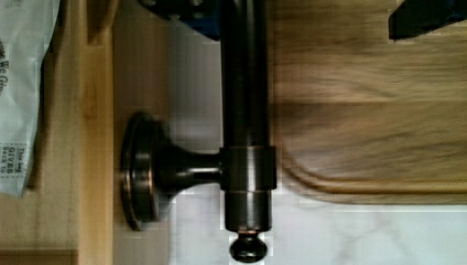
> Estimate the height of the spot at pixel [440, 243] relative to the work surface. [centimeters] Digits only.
0.0
